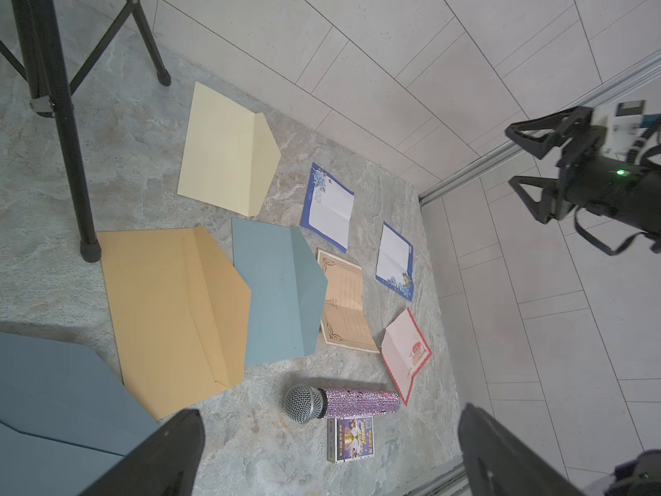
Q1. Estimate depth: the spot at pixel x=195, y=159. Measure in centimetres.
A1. about 44.1 centimetres

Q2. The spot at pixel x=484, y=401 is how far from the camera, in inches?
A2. about 27.6 inches

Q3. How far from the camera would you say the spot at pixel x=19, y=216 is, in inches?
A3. about 11.6 inches

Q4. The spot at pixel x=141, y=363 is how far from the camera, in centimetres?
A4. about 31.5 centimetres

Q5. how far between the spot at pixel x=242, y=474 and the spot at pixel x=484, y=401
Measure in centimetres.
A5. about 63.6 centimetres

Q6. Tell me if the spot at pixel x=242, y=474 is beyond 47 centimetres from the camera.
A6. no

